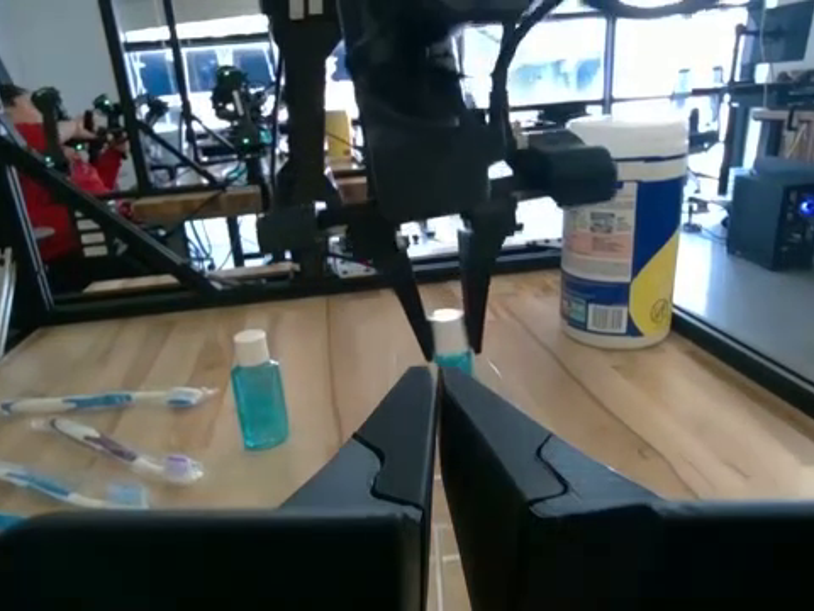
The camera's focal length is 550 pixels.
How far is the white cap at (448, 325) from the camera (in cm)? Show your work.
Real size ≈ 2.4 cm
Endpoints: (446, 310), (452, 353)
Size in the image = √((452 − 446)² + (353 − 310)²) = 43 px
Depth = focal length × real size ÷ size in the image = 550 × 2.4 ÷ 43 = 30.7 cm
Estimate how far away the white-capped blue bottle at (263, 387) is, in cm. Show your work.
Real size ≈ 3.4 cm
Endpoints: (235, 393), (281, 384)
Size in the image = √((281 − 235)² + (393 − 384)²) = 47 px
Depth = focal length × real size ÷ size in the image = 550 × 3.4 ÷ 47 = 39.8 cm
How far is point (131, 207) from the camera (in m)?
1.629
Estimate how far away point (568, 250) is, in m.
0.527
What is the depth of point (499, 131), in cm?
25.8
